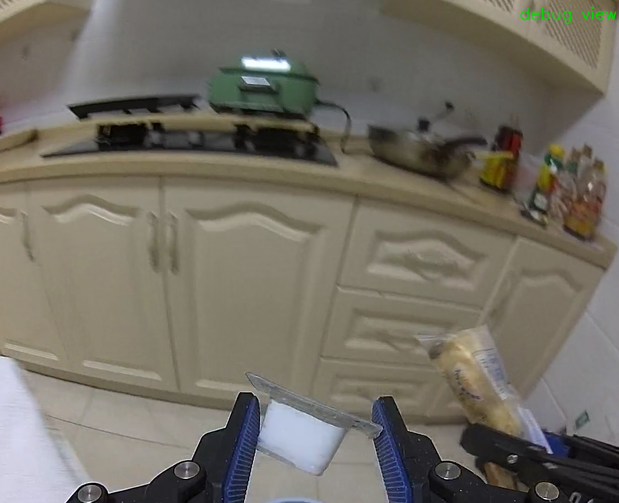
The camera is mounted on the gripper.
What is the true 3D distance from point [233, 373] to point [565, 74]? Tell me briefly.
Best guess: 1496 mm.
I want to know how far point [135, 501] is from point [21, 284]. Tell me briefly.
Just about 1120 mm.
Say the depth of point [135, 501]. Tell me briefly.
Around 62 mm.
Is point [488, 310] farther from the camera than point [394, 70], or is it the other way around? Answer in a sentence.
Point [394, 70] is the more distant one.
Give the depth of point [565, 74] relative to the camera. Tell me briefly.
869 mm or so.
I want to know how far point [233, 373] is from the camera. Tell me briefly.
Close to 992 mm.
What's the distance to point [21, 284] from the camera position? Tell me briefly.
813 mm or so.
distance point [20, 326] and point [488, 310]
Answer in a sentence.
I get 1489 mm.
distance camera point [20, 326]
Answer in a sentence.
I'd say 883 mm.
